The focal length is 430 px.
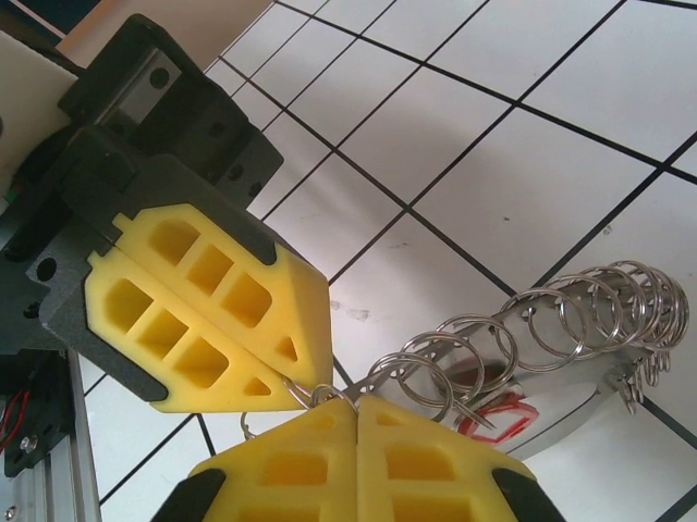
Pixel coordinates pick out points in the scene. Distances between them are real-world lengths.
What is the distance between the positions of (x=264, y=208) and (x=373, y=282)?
13.7 cm

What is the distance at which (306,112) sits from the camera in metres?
0.398

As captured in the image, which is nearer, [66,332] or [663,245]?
[66,332]

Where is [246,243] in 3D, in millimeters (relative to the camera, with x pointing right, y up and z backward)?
(-25, 5, -104)

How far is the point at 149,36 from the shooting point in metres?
0.115

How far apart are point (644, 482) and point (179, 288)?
7.43 inches

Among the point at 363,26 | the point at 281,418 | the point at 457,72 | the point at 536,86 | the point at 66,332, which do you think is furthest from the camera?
the point at 363,26

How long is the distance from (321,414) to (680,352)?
178 millimetres

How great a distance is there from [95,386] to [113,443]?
0.213 feet

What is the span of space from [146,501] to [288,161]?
277 millimetres

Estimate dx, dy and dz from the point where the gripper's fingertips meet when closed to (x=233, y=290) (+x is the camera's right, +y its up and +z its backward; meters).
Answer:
(-0.030, 0.028, -0.012)

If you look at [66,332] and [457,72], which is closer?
[66,332]

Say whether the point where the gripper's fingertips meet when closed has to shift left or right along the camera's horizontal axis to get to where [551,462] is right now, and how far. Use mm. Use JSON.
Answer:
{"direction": "right", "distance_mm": 87}

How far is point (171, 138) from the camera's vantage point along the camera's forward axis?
13.4 centimetres

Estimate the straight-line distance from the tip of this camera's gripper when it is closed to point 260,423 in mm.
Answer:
194

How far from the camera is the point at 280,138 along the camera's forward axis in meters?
0.398

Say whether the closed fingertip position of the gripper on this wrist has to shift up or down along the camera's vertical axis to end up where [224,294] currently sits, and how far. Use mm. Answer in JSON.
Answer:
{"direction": "up", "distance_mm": 27}

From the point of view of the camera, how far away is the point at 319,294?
118 mm

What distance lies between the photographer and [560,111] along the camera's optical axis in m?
0.265

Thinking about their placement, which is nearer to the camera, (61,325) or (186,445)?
(61,325)

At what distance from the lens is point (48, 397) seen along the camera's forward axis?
1.215 ft

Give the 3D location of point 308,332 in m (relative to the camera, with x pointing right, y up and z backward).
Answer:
(-0.010, -0.017, -0.107)

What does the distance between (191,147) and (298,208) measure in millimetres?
205

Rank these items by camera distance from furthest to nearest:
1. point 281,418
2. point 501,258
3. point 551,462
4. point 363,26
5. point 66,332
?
point 363,26 > point 281,418 > point 501,258 > point 551,462 > point 66,332

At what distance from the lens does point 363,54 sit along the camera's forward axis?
396 mm

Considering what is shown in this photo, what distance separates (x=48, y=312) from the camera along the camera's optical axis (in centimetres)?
10.6

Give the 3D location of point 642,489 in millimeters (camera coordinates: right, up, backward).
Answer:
(116, -89, -168)
